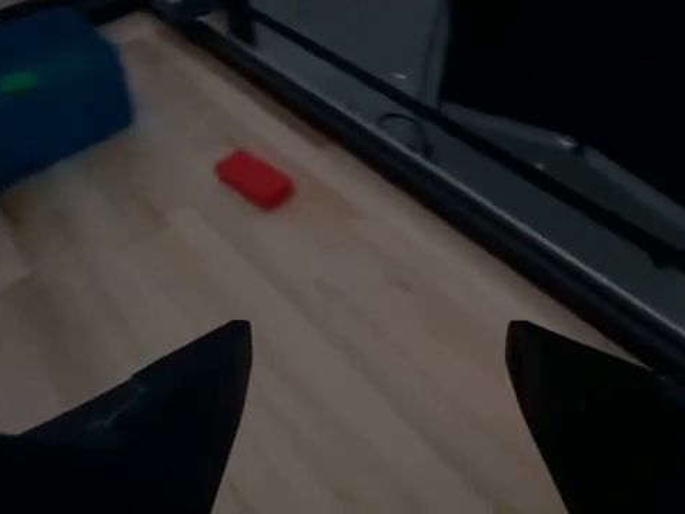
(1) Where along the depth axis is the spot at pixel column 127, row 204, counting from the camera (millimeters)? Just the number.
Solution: 364
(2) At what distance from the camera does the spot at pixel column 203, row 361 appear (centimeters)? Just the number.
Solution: 8.1
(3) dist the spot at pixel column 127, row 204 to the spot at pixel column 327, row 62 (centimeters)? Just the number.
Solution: 183.9
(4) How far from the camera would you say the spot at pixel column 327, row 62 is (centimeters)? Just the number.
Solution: 201.4
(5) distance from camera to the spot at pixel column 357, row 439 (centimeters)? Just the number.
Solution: 25.6
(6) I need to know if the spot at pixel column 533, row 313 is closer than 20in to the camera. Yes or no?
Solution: Yes
